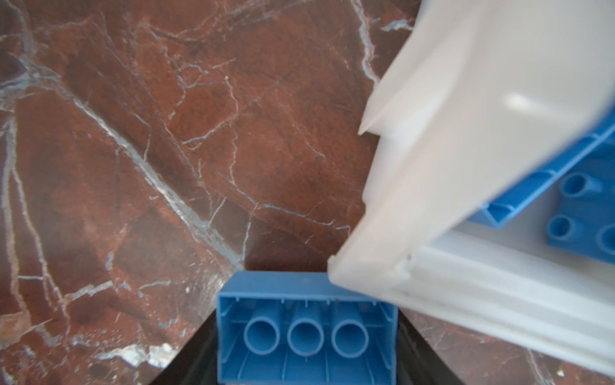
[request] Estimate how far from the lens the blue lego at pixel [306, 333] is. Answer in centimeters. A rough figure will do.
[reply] Approximately 8 centimetres.
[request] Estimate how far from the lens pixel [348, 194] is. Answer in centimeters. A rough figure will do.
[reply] Approximately 10 centimetres.
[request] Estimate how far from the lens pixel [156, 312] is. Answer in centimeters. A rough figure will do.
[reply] Approximately 10 centimetres.
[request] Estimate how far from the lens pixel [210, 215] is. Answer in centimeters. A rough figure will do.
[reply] Approximately 10 centimetres.
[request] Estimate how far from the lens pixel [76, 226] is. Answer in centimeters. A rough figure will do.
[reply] Approximately 10 centimetres.
